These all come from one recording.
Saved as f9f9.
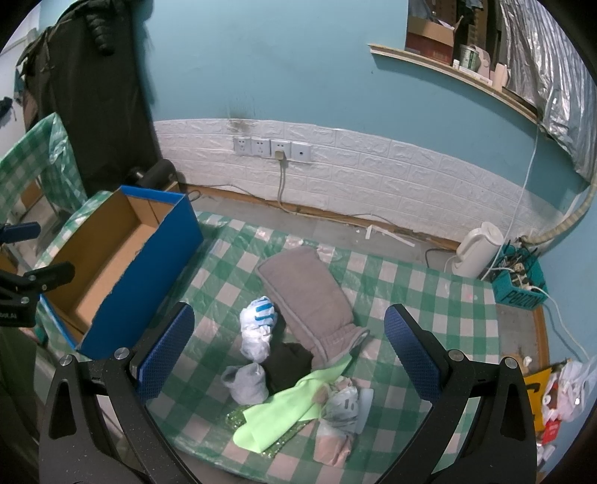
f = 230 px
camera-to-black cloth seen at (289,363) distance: 0.268 m
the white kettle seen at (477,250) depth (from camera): 0.656 m
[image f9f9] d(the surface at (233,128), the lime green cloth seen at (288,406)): 0.945 m
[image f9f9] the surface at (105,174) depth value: 0.770 m
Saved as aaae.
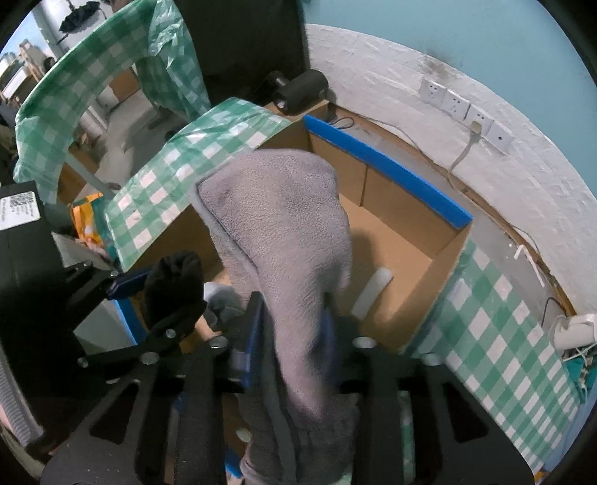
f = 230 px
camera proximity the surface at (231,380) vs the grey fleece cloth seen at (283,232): The surface at (231,380)
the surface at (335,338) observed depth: 0.079 m
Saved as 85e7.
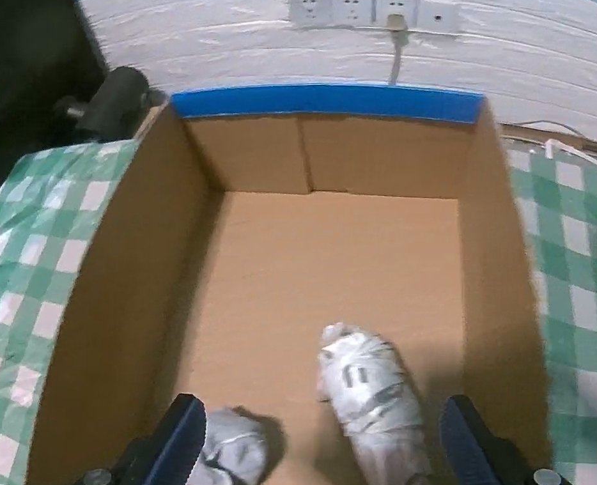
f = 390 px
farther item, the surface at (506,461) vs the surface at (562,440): The surface at (562,440)
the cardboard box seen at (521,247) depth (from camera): 0.165 m
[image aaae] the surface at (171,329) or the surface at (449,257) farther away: The surface at (449,257)
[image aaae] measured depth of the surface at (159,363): 0.061 m
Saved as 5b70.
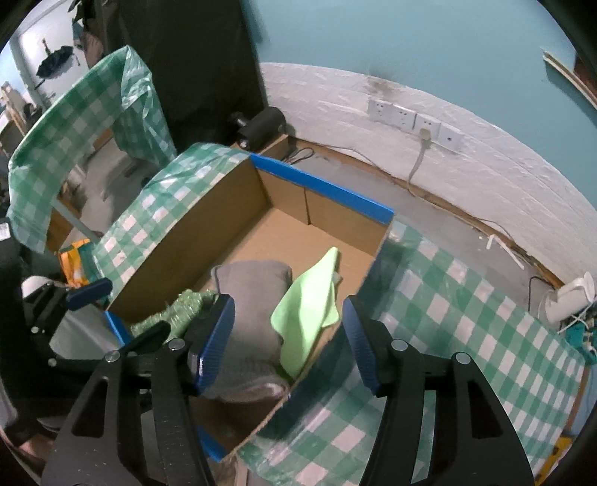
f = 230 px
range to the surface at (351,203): 0.261 m
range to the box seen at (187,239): 0.299 m
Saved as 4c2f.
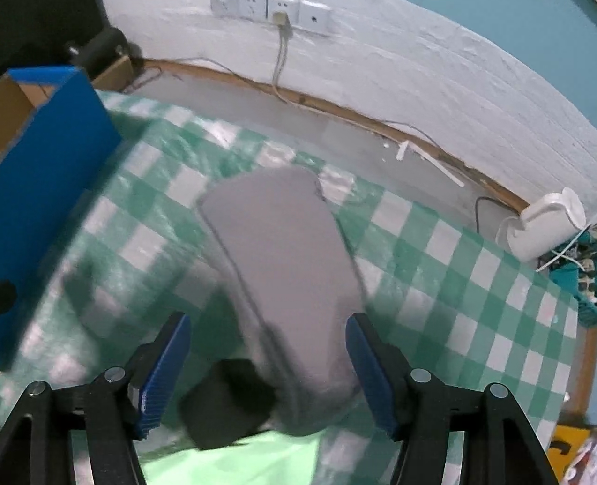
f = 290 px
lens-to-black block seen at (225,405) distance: 0.173 m
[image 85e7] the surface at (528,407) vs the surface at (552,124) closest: The surface at (528,407)
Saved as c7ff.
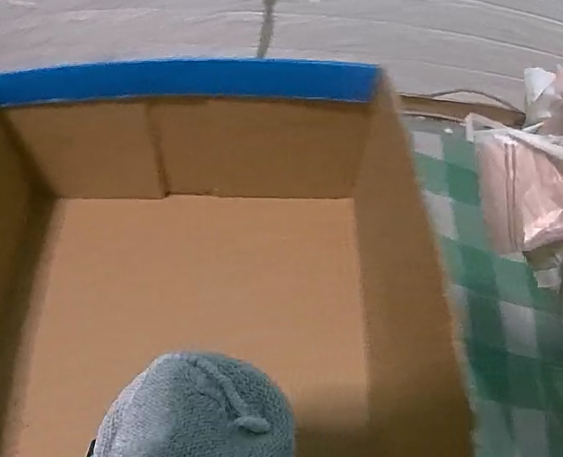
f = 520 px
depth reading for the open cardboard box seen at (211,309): 0.301 m
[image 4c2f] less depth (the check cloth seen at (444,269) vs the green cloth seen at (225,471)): The green cloth
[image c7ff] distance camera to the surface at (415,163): 0.223 m
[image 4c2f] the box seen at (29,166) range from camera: 0.157 m
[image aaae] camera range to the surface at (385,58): 0.535 m
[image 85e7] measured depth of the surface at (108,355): 0.211 m
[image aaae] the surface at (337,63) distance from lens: 0.691 m
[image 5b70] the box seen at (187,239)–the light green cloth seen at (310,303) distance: 0.187 m
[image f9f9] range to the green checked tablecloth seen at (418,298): 0.354 m
